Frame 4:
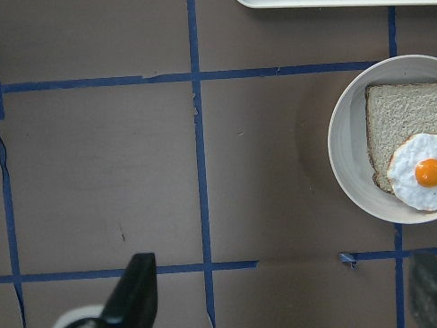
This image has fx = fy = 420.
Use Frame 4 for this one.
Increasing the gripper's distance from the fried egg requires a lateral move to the left.
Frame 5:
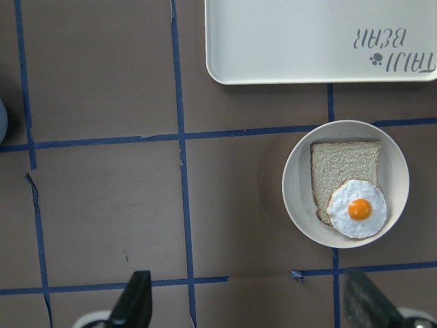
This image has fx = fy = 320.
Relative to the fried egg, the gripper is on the left.
